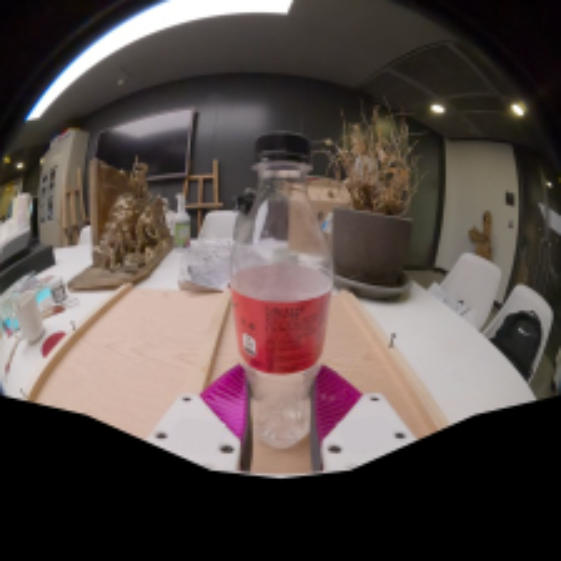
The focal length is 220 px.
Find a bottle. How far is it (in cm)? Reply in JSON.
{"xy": [281, 284], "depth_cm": 8.6}
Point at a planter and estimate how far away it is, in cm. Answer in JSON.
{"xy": [369, 249], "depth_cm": 47.2}
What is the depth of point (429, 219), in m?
3.026
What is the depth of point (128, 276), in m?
0.456
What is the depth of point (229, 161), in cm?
214.8
